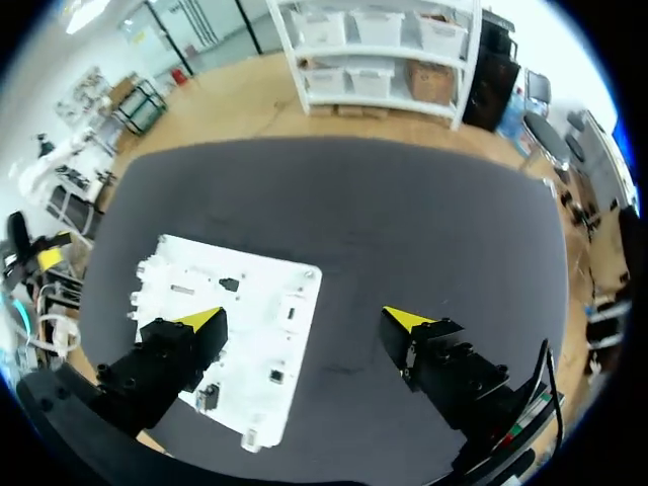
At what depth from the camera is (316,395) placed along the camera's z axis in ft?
0.664

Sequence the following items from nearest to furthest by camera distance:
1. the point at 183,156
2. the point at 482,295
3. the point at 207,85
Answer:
the point at 482,295 → the point at 183,156 → the point at 207,85

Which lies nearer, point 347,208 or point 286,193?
point 347,208

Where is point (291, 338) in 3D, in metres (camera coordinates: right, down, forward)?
(-0.024, 0.117, 0.225)

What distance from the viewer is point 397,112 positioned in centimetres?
119.9

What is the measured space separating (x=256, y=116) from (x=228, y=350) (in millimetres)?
1671

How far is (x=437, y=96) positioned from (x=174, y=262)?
1.502m

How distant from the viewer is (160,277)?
278 mm

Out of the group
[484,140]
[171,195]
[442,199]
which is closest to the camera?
[442,199]

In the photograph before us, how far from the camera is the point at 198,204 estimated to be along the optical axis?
0.342 m

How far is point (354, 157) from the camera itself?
31.3 centimetres

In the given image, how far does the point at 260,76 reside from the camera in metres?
1.758

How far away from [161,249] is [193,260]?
0.095 m

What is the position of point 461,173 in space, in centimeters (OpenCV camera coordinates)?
(23.4, -9.9, 26.7)

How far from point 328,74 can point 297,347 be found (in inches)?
54.26

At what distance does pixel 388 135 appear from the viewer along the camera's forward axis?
3.770ft

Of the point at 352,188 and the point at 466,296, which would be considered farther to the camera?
the point at 352,188

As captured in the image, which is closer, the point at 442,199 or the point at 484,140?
the point at 442,199

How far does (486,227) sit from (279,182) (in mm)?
318

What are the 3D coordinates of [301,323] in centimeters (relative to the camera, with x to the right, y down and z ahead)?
(-1.1, 9.0, 21.0)

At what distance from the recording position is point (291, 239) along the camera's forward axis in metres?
0.281

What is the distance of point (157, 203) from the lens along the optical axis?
376 mm

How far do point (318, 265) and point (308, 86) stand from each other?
1419 millimetres
